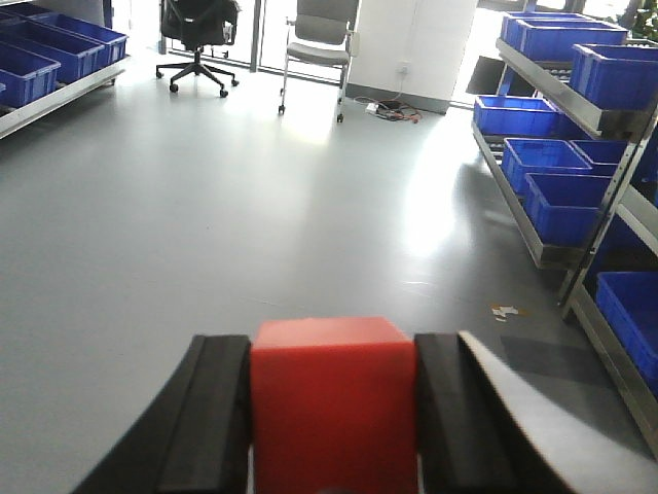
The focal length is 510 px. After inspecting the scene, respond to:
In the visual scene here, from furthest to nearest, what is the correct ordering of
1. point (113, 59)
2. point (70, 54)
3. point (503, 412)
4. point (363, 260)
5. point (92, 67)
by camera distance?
point (113, 59), point (92, 67), point (70, 54), point (363, 260), point (503, 412)

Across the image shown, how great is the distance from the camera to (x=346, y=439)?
0.320 ft

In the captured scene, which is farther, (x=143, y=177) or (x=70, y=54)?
(x=70, y=54)

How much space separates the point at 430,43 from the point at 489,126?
1.262m

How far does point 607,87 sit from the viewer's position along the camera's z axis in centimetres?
178.9

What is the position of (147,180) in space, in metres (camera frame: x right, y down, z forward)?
(-0.853, -0.232, 2.419)

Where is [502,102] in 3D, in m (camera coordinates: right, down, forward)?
(1.170, -0.853, 3.418)

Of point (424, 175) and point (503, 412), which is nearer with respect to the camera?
point (503, 412)

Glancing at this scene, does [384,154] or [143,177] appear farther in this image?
[384,154]

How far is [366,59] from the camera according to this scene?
426.6cm

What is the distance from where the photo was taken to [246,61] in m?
4.605

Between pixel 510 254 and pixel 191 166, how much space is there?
1640 mm

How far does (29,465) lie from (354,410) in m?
1.320

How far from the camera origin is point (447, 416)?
0.085 metres

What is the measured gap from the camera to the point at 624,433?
1.493 m

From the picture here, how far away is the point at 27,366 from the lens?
1.363m

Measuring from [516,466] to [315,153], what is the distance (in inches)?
120.52

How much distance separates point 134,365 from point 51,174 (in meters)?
1.318

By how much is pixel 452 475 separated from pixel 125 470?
0.046 m

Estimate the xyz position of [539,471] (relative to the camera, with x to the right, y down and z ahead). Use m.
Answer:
(0.028, 0.033, 0.069)

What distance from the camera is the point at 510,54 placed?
9.726ft

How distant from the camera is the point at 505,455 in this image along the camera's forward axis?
7.9 centimetres

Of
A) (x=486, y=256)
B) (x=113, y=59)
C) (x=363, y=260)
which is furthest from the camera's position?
(x=113, y=59)
